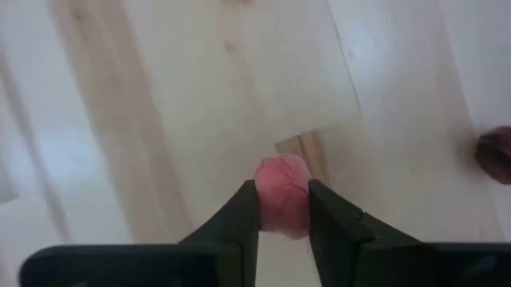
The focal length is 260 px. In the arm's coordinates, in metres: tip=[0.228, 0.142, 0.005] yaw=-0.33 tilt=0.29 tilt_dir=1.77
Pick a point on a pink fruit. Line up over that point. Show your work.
Pink fruit: pixel (283, 195)
Where the gripper would land: (281, 188)
Offset right in the image ≈ 0.002 m
Offset up in the image ≈ 0.002 m
Image right, in the arm's axes = (cos(yaw), sin(yaw)) = (cos(-0.33), sin(-0.33)) = (0.946, -0.324)
Image up, in the arm's axes = (-sin(yaw), cos(yaw)) = (0.324, 0.946)
Move = offset right × image right + offset up × image up = 0.002 × (0.946, -0.324) + 0.002 × (0.324, 0.946) = (0.003, 0.001) m
New position = tip + move = (0.228, 0.142) + (0.003, 0.001) = (0.231, 0.143) m
Length of the move = √(0.003² + 0.001²) = 0.003 m
Lined up already (within 0.02 m)? 0.003 < 0.02, so yes
